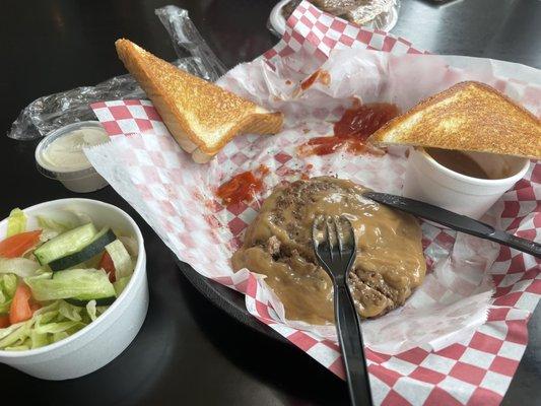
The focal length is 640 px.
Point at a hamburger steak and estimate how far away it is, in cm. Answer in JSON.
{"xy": [299, 264], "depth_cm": 39.5}
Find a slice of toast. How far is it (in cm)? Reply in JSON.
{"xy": [194, 104], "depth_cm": 47.7}
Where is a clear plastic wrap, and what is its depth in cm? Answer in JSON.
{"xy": [117, 86], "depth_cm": 54.3}
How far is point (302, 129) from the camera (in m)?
0.530
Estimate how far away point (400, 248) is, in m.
0.410
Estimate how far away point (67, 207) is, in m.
0.380
